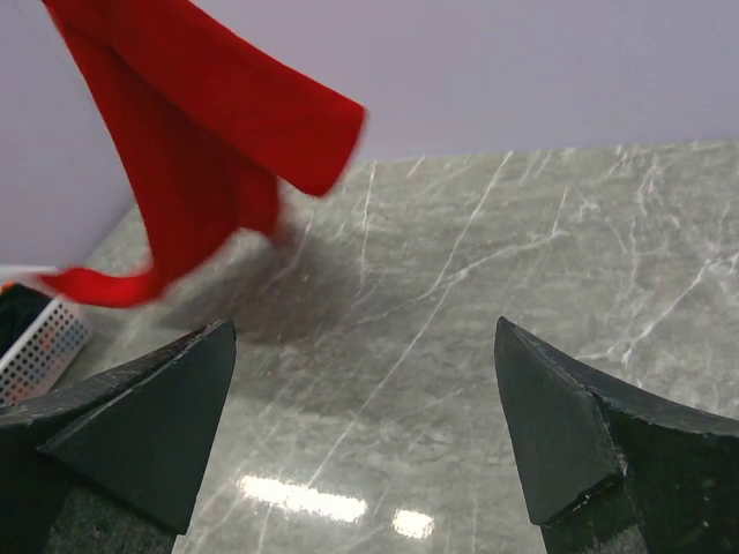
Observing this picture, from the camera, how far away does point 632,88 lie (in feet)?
2.068

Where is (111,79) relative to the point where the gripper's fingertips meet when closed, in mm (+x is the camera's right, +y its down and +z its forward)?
(-181, -155, 163)

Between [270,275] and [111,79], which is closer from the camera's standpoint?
[111,79]

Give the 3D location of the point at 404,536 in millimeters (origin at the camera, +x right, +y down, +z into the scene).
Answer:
(24, 241, 415)

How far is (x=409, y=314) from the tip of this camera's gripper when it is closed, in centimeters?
43.8

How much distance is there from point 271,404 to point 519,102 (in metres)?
0.561

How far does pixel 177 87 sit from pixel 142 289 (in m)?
0.264

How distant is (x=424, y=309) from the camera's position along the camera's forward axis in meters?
0.581

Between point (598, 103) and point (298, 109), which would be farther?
point (598, 103)

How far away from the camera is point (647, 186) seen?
62.2 cm

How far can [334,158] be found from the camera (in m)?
0.364

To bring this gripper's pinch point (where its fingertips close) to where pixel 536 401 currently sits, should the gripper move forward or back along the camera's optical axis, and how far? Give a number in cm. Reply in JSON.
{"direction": "back", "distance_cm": 4.1}

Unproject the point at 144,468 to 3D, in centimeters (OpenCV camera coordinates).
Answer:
(-4.9, 4.0, 9.4)

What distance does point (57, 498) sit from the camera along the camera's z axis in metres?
0.069

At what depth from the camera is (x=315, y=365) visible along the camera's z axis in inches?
22.37

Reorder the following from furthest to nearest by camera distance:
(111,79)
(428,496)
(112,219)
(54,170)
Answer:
(112,219) → (54,170) → (428,496) → (111,79)

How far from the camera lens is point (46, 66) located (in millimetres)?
849

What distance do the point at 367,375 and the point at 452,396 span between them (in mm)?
104

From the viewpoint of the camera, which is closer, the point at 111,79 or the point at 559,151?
the point at 111,79

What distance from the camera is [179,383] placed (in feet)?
0.358

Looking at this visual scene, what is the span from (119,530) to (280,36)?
2.511 ft

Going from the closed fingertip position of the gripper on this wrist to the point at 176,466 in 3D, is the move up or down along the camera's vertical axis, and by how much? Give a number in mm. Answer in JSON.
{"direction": "down", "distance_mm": 27}

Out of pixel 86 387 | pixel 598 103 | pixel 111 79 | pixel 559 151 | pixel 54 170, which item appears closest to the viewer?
pixel 86 387

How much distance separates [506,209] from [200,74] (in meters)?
0.473

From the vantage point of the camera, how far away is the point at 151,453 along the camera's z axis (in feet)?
0.316

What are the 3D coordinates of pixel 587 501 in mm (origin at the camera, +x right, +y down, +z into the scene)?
(38, 41, 82)

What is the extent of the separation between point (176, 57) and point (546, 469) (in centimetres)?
32.1
